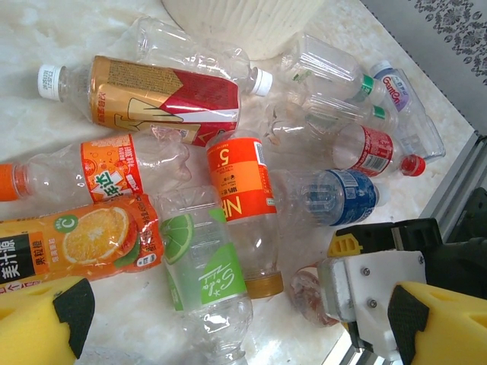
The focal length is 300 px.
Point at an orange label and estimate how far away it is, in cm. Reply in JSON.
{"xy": [239, 171], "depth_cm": 27.9}
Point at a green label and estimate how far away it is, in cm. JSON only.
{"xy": [222, 281], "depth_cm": 23.4}
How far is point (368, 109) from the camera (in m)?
0.412
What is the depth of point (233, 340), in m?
0.234
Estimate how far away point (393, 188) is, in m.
0.440
